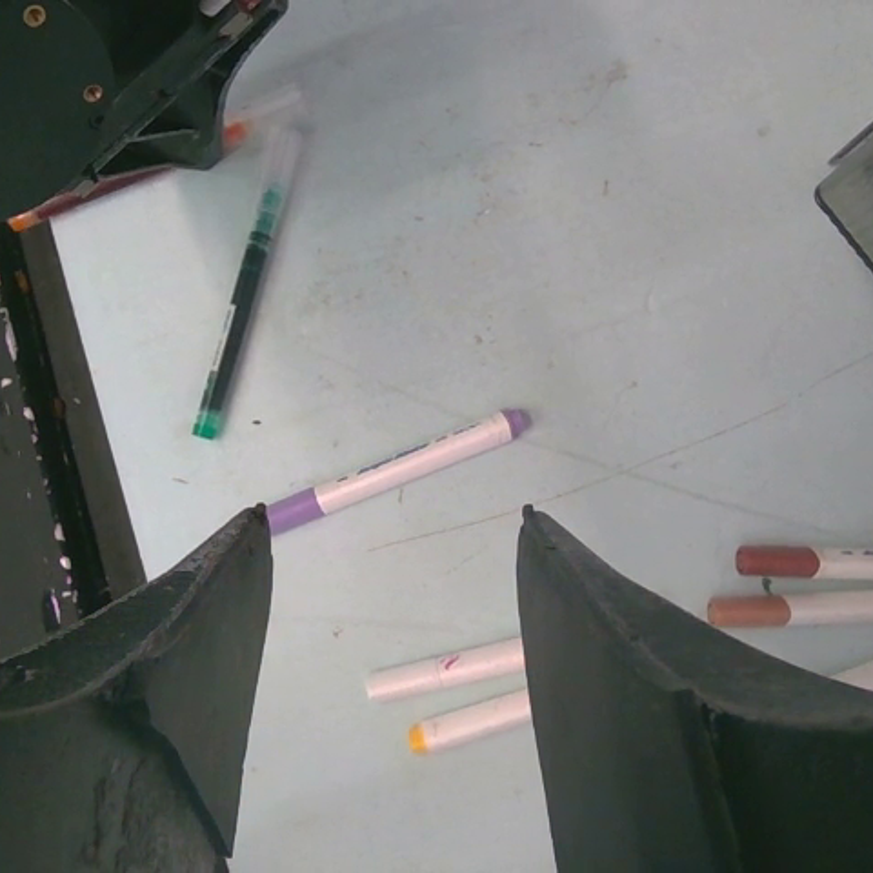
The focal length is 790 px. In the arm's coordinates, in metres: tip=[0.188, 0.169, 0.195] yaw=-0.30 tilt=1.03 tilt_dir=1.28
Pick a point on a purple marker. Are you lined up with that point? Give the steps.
Purple marker: at (397, 470)
Spot straight below the gripper: (401, 536)
Offset right in the picture: about -0.001 m
Offset up in the picture: about 0.027 m
Picture right, in the arm's axes = (cos(yaw), sin(yaw)) = (cos(-0.30), sin(-0.30)) = (0.955, -0.296)
Picture up, in the arm's axes = (-sin(yaw), cos(yaw)) = (0.296, 0.955)
Move = offset right * picture right + offset up * picture up = -0.001 * (0.955, -0.296) + 0.027 * (0.296, 0.955) = (0.007, 0.026) m
Target = tip + move = (0.188, 0.169) + (0.007, 0.026) = (0.195, 0.195) m
Distance to move = sqrt(0.007^2 + 0.026^2) = 0.027 m
Lined up (within 0.02 m)? 0.027 >= 0.02, so no
